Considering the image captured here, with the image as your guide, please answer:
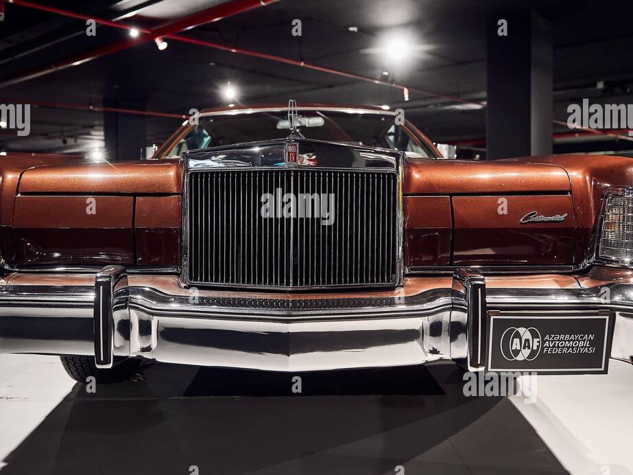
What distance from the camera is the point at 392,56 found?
1044 centimetres

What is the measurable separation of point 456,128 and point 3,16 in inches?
645

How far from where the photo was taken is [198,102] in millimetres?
14925

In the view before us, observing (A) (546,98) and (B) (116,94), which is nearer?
(A) (546,98)

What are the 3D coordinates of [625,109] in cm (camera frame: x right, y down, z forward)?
(942, -391, 1809)

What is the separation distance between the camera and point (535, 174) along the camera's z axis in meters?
2.34

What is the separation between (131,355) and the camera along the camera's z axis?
2.06 metres

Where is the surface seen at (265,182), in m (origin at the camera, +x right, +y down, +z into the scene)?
(-0.20, -0.21, 2.25)

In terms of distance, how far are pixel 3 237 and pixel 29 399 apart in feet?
3.27

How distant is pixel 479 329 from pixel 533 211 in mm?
592

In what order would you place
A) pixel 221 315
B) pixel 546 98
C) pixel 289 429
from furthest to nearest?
pixel 546 98 > pixel 289 429 > pixel 221 315

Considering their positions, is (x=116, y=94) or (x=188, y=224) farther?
(x=116, y=94)

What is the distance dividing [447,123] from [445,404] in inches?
702

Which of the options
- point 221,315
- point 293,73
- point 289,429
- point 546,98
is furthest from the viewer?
point 293,73

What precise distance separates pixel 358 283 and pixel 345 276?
56mm

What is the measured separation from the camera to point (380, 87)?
44.7 feet

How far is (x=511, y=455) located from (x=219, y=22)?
24.4 feet

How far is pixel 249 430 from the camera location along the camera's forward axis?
8.25 feet

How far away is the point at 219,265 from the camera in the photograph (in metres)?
2.31

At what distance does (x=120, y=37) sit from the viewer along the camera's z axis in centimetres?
872

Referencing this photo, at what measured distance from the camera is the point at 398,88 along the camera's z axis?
13.5 meters

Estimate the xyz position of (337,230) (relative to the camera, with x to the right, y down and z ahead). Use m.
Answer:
(0.08, -0.03, 2.28)
